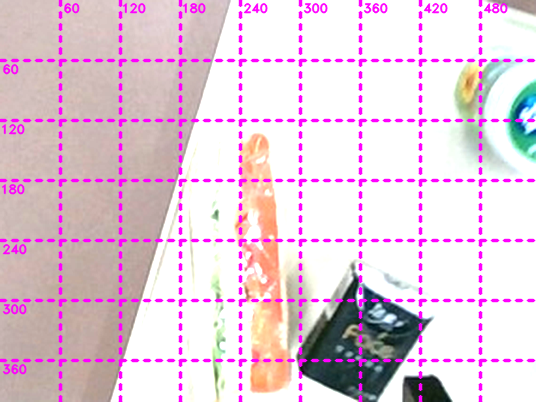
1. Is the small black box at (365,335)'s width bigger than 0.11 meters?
no
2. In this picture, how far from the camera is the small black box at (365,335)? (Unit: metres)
0.426 meters
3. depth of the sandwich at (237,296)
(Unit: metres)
0.377 meters
